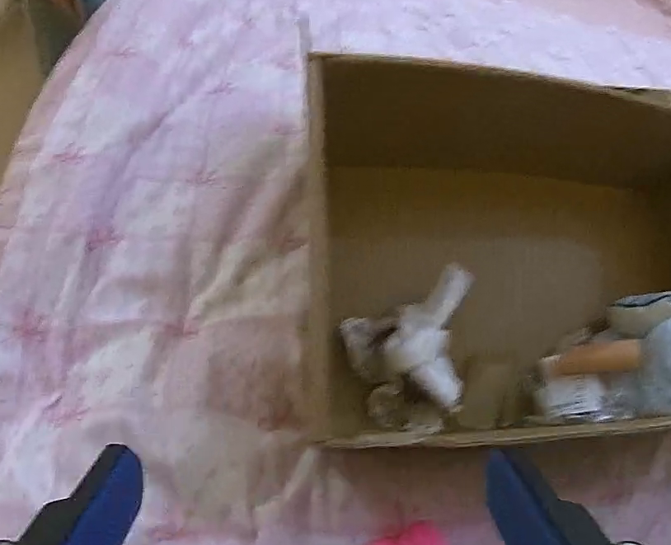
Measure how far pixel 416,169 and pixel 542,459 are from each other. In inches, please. About 7.9 in
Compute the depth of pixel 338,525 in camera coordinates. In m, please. About 0.231 m
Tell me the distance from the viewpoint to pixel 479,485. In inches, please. About 9.8 in
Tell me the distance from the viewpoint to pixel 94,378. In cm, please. About 26.8 cm
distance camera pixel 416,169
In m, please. About 0.334 m
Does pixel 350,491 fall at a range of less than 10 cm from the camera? No
